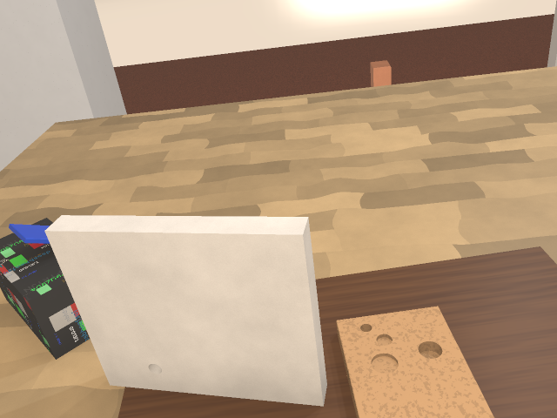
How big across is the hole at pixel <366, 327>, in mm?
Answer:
10
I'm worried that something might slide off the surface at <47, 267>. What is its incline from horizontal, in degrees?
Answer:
0
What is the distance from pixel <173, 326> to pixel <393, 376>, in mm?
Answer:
173
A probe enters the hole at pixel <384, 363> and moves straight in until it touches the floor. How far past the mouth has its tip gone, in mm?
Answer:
3
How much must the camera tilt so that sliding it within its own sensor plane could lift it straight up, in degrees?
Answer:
30
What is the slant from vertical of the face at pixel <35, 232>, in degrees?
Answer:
59
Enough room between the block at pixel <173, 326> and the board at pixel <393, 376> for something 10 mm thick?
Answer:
Yes
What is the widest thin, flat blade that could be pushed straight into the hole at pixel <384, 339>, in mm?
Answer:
13
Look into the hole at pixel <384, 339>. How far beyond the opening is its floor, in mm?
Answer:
4
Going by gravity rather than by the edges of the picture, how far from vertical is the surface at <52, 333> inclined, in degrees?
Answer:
0
